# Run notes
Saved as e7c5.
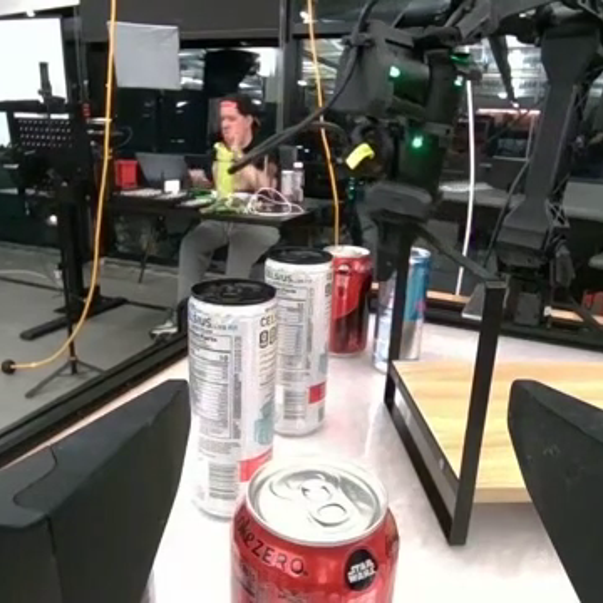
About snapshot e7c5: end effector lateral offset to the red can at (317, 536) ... Left: 2 mm
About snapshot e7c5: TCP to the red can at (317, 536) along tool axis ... 69 mm
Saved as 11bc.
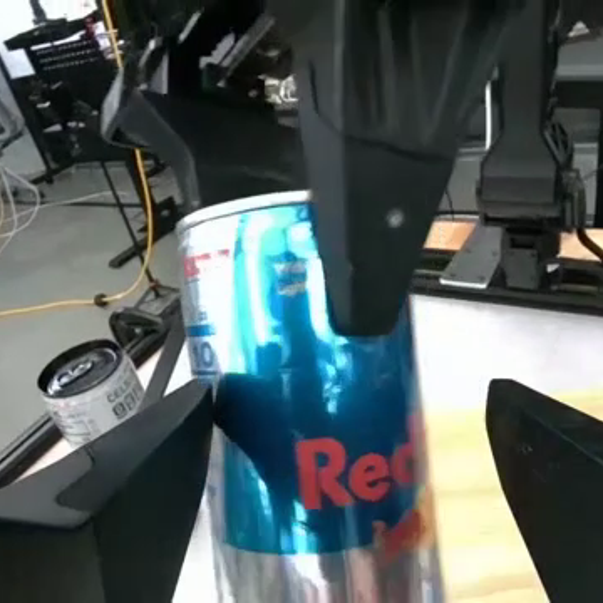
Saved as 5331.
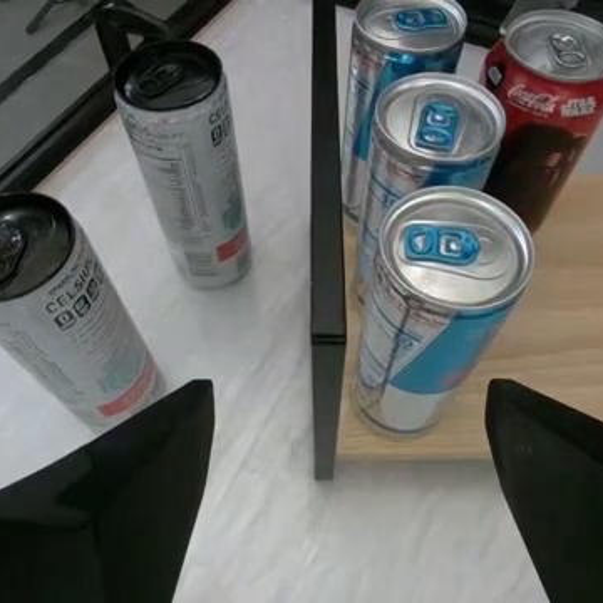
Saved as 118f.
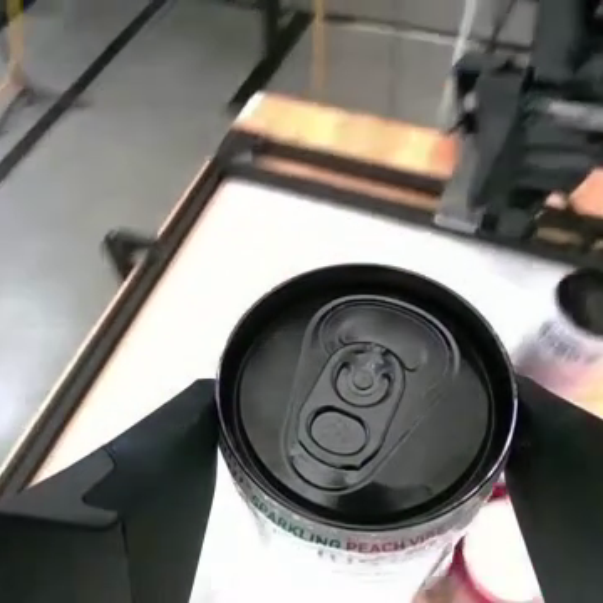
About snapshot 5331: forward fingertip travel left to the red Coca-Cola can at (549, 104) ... 167 mm
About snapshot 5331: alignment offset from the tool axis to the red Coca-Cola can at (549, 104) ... Right: 106 mm, up: 58 mm
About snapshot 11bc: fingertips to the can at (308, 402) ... 8 mm
